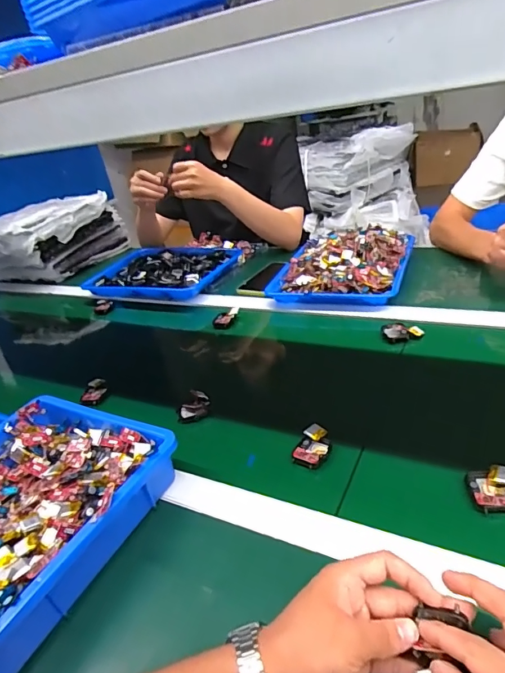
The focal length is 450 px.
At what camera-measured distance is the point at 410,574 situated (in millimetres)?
314

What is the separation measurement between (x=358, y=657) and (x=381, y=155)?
4.950 feet

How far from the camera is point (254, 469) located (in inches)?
20.79

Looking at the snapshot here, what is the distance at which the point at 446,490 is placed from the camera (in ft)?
1.452

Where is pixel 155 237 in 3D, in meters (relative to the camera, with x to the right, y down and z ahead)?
(-0.253, -0.261, 1.182)

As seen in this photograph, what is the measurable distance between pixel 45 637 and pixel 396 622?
11.48 inches

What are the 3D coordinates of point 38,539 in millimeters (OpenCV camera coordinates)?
(-196, 185, 411)

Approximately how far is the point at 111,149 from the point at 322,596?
228.0cm

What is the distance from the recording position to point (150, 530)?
1.531 ft

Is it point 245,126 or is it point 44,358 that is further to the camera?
point 44,358

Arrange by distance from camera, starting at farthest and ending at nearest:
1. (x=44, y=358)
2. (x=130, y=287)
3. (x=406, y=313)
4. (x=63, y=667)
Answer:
(x=44, y=358)
(x=130, y=287)
(x=406, y=313)
(x=63, y=667)

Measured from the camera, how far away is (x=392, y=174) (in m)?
1.581

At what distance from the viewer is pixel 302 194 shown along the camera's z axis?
1.136 meters

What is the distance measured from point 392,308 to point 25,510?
591mm

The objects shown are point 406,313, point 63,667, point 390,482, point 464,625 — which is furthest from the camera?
point 406,313

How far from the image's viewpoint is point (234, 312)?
83.3 centimetres

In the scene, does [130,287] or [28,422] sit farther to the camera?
[130,287]

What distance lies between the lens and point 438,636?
28.5 centimetres

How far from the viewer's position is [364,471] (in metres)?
0.481

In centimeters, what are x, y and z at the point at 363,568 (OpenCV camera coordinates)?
(8.1, 16.8, 32.4)

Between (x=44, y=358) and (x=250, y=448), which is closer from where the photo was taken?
(x=250, y=448)

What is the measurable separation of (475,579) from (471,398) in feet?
1.169

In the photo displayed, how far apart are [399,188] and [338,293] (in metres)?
1.016
